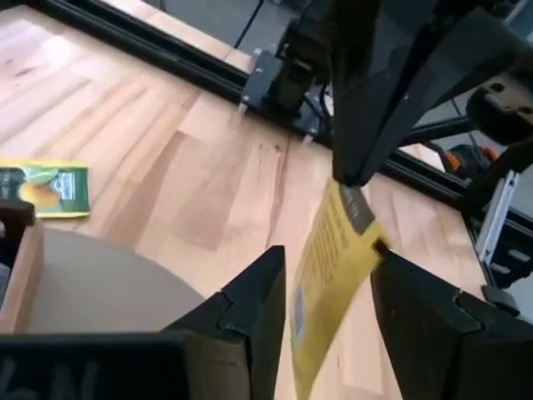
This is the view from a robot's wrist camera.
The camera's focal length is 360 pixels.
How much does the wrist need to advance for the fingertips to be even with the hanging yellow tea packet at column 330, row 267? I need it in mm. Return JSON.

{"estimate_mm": 10}

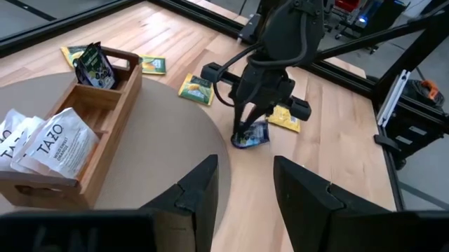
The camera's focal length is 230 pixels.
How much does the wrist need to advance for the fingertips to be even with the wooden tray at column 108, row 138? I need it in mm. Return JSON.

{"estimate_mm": 160}

